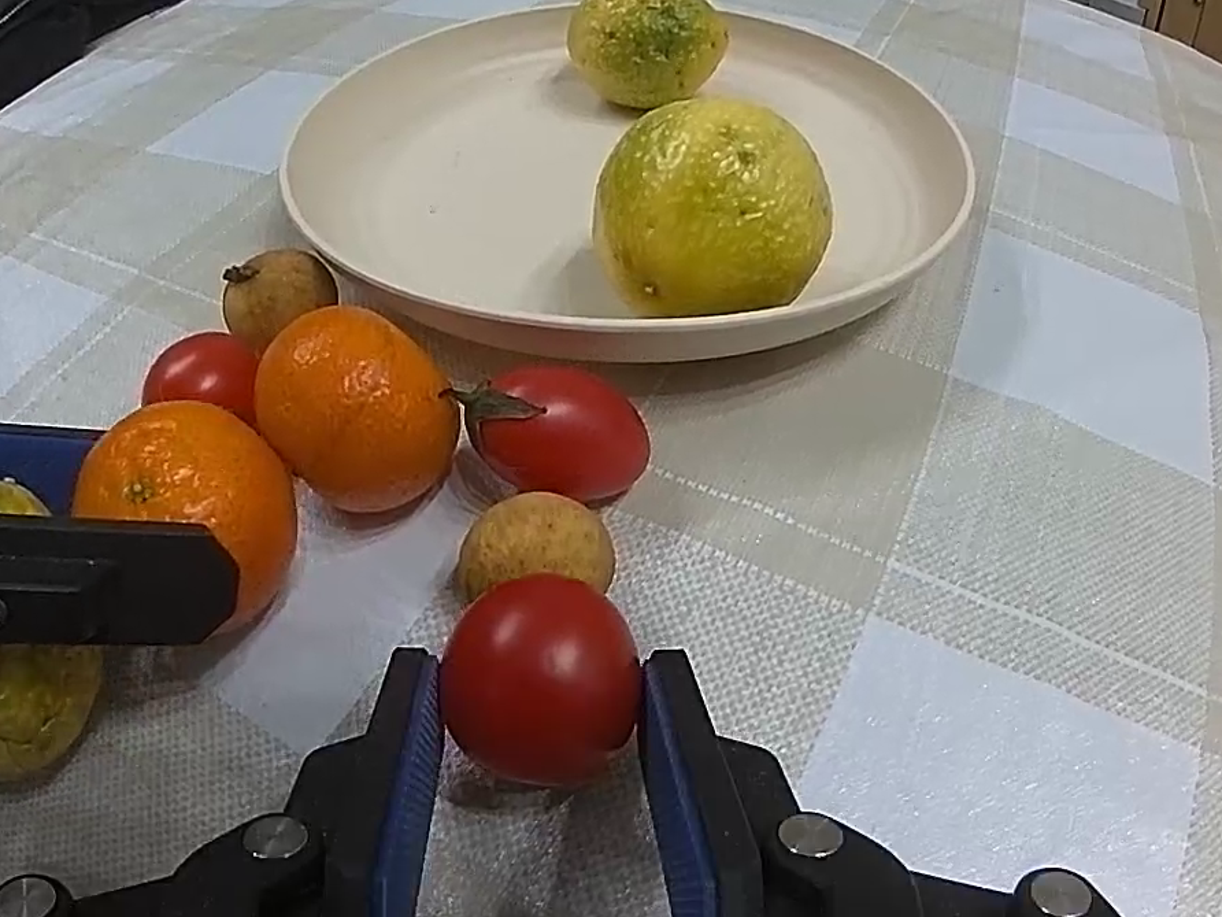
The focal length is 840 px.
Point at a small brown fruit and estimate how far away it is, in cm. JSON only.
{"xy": [536, 544], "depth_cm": 13.6}
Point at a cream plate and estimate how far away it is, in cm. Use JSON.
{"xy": [389, 240], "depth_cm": 23.5}
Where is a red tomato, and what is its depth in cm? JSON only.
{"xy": [543, 681], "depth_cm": 10.9}
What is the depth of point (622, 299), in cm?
18.8
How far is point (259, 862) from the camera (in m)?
0.070
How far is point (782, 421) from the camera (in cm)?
18.0
